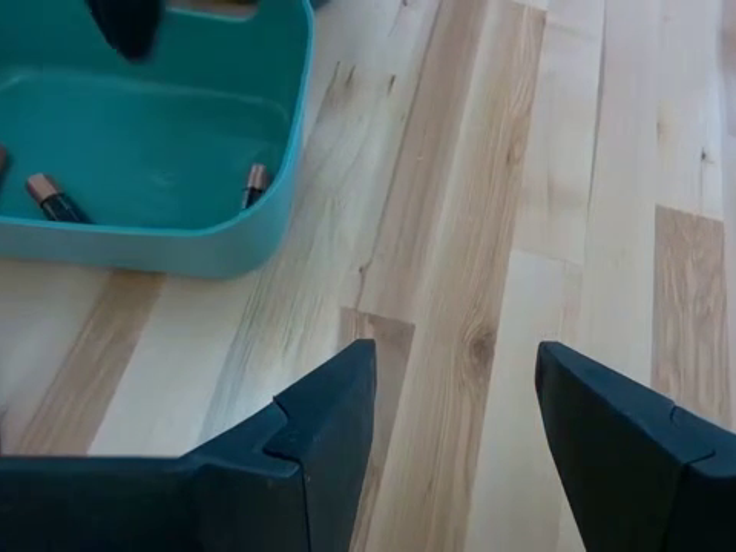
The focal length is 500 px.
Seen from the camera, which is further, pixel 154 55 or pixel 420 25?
pixel 420 25

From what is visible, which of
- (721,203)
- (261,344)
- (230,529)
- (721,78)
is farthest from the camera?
(721,78)

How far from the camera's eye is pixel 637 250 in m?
0.283

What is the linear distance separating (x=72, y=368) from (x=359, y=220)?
158mm

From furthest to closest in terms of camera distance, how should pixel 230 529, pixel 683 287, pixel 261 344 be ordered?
1. pixel 683 287
2. pixel 261 344
3. pixel 230 529

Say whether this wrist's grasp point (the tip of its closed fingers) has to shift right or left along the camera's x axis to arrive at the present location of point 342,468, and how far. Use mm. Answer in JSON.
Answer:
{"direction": "left", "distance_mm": 24}

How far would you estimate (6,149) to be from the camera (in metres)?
0.278

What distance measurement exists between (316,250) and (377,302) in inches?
1.74

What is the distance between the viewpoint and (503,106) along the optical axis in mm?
318

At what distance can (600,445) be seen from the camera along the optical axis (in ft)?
0.242

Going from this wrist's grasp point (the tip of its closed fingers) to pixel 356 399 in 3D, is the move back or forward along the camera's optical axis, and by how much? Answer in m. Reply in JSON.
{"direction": "back", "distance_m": 0.024}

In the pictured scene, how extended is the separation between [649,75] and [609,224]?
0.438 ft

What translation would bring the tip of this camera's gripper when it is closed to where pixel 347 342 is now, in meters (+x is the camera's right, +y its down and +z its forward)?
(-0.031, 0.014, 0.147)

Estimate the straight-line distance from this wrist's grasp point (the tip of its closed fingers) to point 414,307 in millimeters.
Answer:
156

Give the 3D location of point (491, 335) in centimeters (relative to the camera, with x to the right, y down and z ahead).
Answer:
(6.6, 3.1, 26.0)

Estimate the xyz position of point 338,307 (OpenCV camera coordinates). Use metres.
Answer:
(-0.015, 0.016, 0.262)

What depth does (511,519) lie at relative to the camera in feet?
0.742

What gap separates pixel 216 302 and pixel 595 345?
0.202 meters

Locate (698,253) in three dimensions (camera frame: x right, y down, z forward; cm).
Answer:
(20.2, -1.4, 28.4)

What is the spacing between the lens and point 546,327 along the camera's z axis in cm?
26.2

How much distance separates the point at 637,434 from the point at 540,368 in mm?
36

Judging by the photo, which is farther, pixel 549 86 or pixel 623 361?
pixel 549 86

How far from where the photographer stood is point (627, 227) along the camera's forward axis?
288 mm

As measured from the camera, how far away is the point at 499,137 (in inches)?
12.16

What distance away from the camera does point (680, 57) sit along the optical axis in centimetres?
34.5

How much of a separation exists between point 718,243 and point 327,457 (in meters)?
0.316

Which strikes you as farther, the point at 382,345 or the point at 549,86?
the point at 549,86
